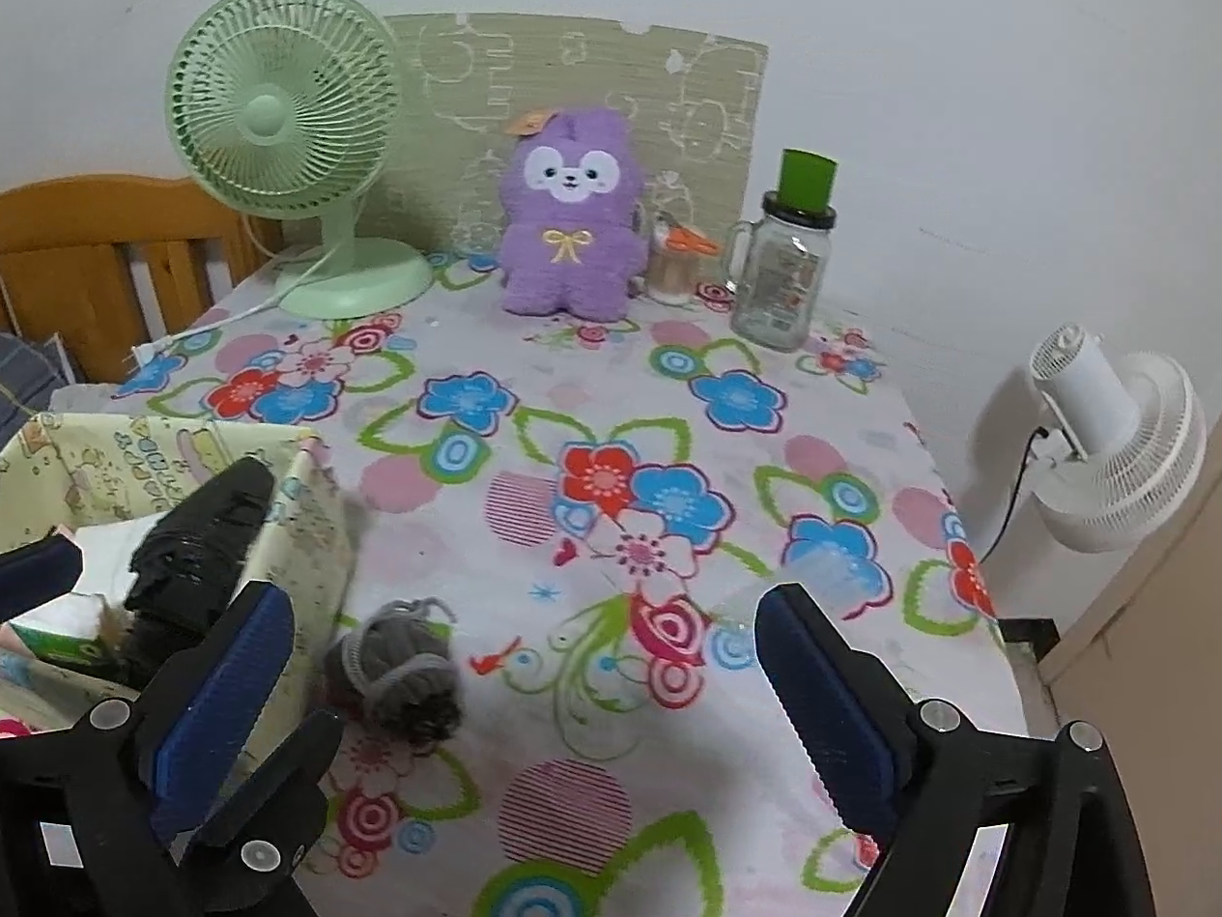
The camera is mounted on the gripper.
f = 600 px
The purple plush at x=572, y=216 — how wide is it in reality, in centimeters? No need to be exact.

13

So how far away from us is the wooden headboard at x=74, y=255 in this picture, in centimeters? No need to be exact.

72

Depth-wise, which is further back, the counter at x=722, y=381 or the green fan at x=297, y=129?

counter

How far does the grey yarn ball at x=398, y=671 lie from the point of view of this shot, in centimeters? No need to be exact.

24

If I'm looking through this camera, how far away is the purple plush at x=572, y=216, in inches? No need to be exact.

21

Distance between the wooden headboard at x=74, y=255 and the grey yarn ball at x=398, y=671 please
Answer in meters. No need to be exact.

0.90

